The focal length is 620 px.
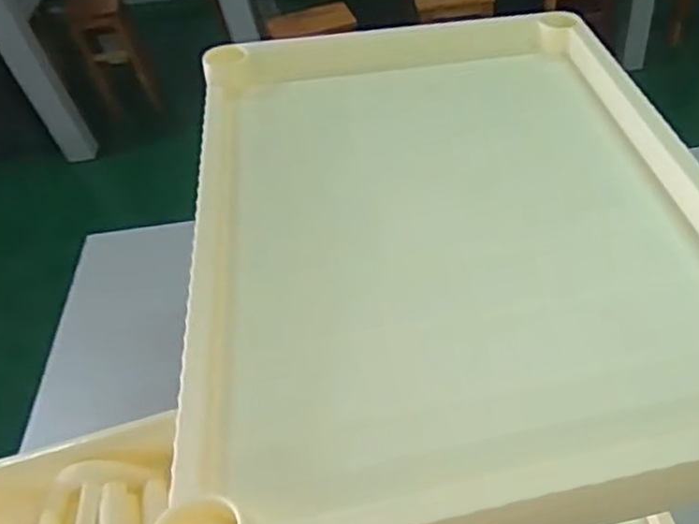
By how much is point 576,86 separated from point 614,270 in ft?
0.707

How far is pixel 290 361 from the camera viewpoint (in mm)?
376

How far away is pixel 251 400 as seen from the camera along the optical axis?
1.147ft

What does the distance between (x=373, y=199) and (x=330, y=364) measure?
0.528 ft

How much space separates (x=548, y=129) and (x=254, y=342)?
0.296 m

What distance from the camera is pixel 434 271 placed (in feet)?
1.435

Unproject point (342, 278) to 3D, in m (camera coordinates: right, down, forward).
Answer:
(-0.002, 0.013, 0.434)

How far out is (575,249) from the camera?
0.410 m

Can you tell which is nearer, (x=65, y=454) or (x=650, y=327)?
(x=650, y=327)

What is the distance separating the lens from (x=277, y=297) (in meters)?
0.412

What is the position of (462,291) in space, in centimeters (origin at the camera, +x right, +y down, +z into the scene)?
(7.8, 2.0, 41.7)

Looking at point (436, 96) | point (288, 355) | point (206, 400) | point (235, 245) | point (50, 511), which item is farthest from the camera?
point (50, 511)

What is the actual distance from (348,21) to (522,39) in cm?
198.5

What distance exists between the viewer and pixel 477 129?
0.538 metres

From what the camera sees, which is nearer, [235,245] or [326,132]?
[235,245]

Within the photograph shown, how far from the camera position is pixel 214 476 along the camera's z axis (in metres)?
0.307

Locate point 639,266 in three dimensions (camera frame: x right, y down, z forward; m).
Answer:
(0.185, 0.001, 0.374)

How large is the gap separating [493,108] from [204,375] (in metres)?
0.346

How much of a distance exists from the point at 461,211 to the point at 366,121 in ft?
0.439

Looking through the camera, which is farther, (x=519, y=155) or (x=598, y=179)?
(x=519, y=155)

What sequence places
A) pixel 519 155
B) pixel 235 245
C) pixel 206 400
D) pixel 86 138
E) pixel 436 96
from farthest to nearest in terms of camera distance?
pixel 86 138
pixel 436 96
pixel 519 155
pixel 235 245
pixel 206 400

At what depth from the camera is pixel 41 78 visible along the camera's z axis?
2.556 m

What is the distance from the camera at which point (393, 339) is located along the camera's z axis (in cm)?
39.8
